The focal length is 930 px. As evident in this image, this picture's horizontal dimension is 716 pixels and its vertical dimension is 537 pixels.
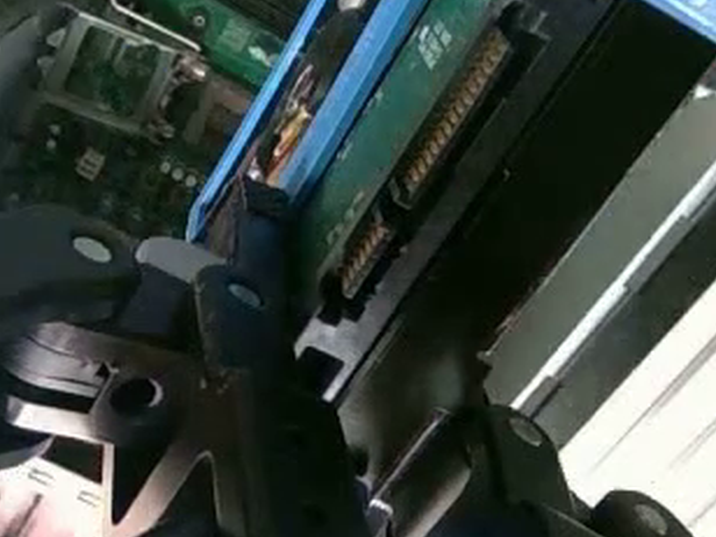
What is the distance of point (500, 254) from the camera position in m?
0.12

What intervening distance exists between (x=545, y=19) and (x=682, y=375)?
49.4 cm

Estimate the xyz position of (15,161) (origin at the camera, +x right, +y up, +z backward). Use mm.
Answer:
(-166, 52, -438)

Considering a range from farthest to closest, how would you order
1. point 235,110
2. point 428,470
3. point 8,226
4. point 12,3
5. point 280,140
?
point 235,110 → point 12,3 → point 280,140 → point 428,470 → point 8,226

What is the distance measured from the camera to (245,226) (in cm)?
14.3

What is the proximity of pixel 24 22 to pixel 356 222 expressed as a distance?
0.27 meters

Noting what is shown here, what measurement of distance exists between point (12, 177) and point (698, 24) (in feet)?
1.31

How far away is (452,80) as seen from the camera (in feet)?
0.40

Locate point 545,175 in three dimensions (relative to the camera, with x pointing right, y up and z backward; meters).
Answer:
(0.023, 0.011, -0.119)

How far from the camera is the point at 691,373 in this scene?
56.6 centimetres

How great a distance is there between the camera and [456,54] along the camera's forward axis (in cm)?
12.4

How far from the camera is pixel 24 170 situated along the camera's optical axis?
1.494 feet

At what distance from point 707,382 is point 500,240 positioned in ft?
1.61

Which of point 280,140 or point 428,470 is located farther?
point 280,140

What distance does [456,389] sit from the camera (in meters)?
0.13

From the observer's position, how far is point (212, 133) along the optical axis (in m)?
0.47

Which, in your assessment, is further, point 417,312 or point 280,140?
point 280,140

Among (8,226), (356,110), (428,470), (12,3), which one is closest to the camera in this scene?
(8,226)

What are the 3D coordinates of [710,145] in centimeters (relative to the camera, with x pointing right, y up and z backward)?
(14.8, 5.1, -40.8)

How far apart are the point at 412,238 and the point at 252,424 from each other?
43 millimetres

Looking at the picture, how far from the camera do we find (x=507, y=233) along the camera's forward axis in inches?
4.79

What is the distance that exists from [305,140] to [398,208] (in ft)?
0.14

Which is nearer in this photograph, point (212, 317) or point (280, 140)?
point (212, 317)
